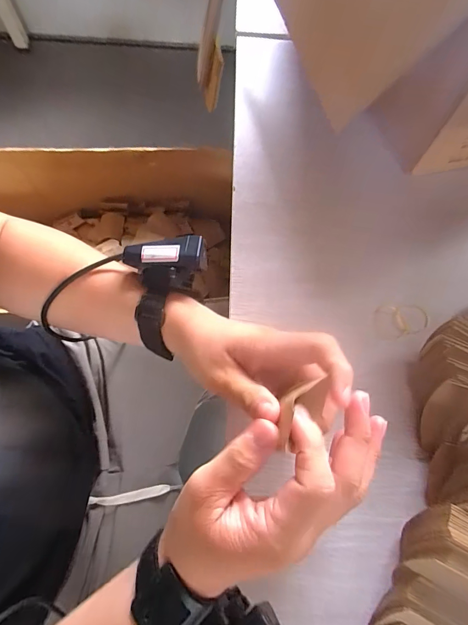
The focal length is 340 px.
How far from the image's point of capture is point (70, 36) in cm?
158.7

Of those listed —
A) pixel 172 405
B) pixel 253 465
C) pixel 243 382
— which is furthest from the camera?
pixel 172 405

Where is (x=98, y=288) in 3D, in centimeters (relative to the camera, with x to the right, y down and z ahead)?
(-12.2, -2.2, 30.5)

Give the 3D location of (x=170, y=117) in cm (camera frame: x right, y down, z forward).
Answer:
(-34.1, -103.9, 180.2)

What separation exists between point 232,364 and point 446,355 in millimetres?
201

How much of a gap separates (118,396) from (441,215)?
1.587 feet

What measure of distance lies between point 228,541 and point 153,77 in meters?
2.04

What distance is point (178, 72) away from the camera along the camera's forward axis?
1.66 metres

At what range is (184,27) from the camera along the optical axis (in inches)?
60.43

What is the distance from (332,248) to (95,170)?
670 millimetres

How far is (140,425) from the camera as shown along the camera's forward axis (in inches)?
19.29

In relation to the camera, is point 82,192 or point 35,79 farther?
point 35,79

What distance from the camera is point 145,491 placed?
44.9cm

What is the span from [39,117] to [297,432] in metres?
2.15

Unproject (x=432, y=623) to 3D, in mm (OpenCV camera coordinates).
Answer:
(133, 208, 226)

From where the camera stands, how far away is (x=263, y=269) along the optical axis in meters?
0.37

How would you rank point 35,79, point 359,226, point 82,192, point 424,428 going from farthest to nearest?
1. point 35,79
2. point 82,192
3. point 359,226
4. point 424,428

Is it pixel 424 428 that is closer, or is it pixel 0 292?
pixel 424 428

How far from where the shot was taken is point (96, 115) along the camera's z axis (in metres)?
1.79

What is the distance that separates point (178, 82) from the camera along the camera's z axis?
169.2 cm

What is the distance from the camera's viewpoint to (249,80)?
0.48 meters

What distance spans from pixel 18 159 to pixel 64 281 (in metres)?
0.64
